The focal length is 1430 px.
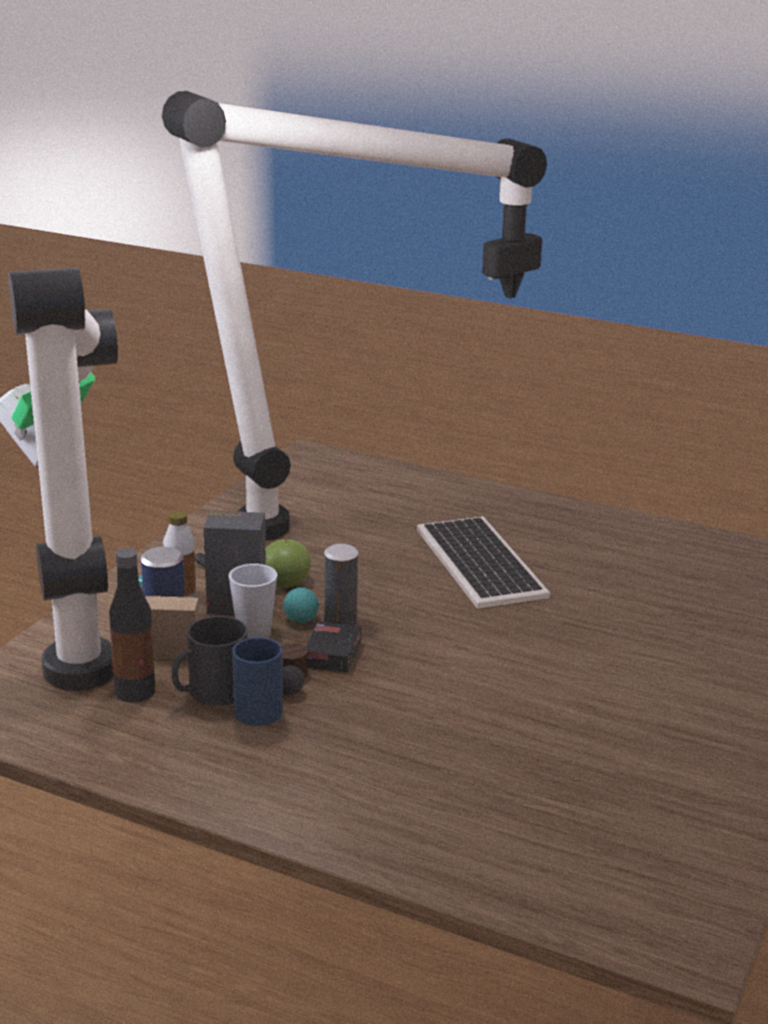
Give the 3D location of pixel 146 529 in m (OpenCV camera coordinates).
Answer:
(-0.757, 0.056, 4.565)

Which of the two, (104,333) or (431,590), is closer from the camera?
(104,333)

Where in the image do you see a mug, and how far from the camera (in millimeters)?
[257,681], 2013 millimeters

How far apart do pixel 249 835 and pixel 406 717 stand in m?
0.341

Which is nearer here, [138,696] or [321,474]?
[138,696]

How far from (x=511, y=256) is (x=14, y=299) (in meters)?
1.057

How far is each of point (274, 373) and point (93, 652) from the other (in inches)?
150.77

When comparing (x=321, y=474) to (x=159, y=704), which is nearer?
(x=159, y=704)

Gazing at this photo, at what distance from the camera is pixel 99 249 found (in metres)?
7.507

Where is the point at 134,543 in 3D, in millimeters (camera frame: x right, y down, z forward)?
(-780, 98, 4475)

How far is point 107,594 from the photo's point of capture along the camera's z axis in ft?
7.817

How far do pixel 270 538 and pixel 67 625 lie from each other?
555mm

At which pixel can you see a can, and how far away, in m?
(341, 584), 2.248 m

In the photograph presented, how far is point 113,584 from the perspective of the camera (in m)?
2.414

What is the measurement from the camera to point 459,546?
8.302 ft

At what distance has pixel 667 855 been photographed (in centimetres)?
180.6

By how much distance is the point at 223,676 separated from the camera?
6.794 ft

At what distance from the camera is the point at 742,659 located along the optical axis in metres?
2.238

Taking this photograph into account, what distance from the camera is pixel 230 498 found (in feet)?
8.955
